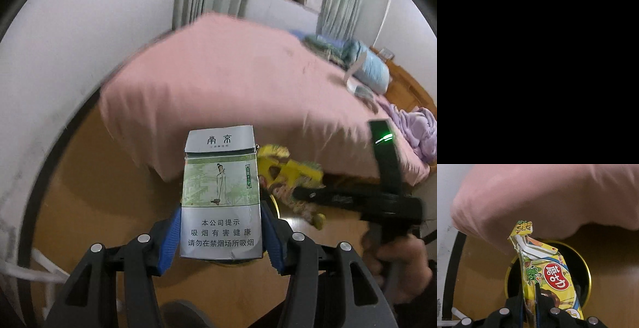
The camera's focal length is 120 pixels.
### Tell me if the wooden floor at column 628, row 287 is beyond 20 cm from the camera.
yes

### Tell me by how much the spot at pixel column 456, row 253 is farther from the camera than the spot at pixel column 496, row 258.
I'd say 15.9 cm.

### Next: the spot at pixel column 551, row 243 or the spot at pixel column 589, row 192, which is closer to the camera?
The spot at pixel column 589, row 192 is nearer.

### I need to know which is nearer the camera, the spot at pixel column 453, row 301 or the spot at pixel column 545, row 176.
The spot at pixel column 545, row 176 is closer to the camera.

### Kindly provide the distance between the wooden floor at column 628, row 287 and the spot at pixel column 589, row 192.
About 45.0 cm apart.

### What's the straight distance from the spot at pixel column 437, row 191 over to the spot at pixel column 453, row 301?
Somewhere around 97.5 cm.

### How far away does the spot at pixel column 437, row 191 sit from the point where this was shot?
Depth: 69.2 cm.

